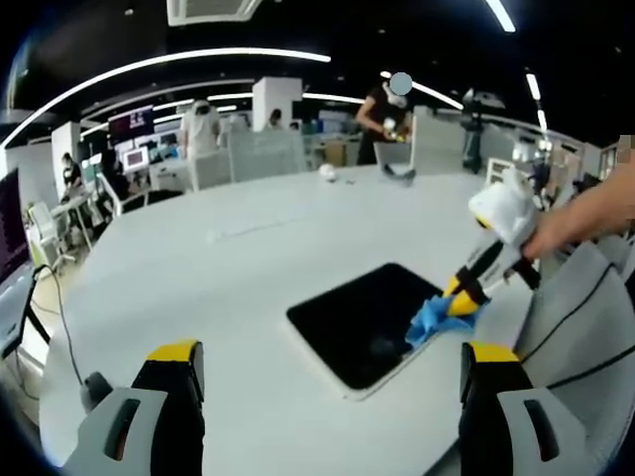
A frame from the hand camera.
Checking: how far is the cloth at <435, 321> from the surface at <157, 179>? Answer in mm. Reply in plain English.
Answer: Around 2845 mm.
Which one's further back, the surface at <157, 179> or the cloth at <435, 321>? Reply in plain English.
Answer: That would be the surface at <157, 179>.
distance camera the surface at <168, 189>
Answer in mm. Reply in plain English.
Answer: Approximately 2211 mm.
